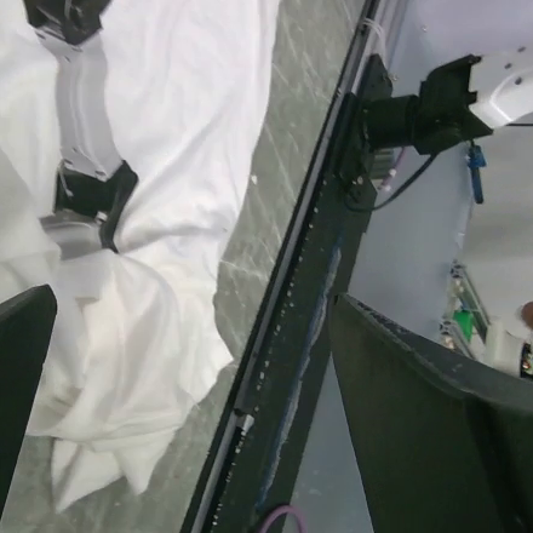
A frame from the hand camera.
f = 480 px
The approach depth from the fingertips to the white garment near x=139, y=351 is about 6.5 cm.
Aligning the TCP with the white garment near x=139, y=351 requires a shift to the left.
